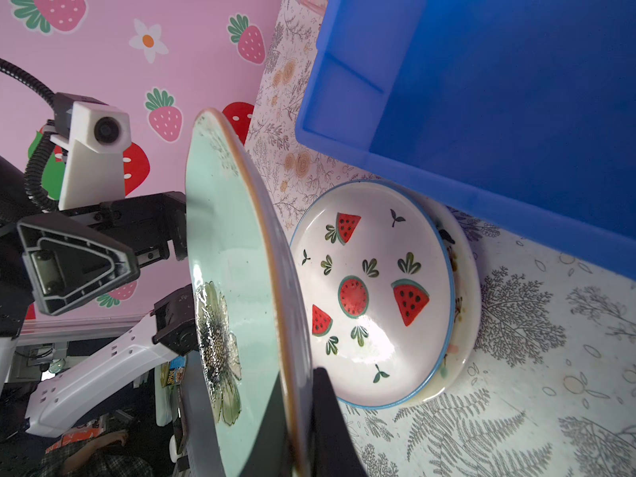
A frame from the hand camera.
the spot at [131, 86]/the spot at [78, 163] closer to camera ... The spot at [78, 163]
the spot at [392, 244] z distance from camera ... 0.259 m
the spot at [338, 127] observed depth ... 0.275 m
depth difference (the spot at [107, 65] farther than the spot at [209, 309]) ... 0.248 m
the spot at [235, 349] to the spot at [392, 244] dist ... 0.163 m
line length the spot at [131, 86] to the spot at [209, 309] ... 0.507 m
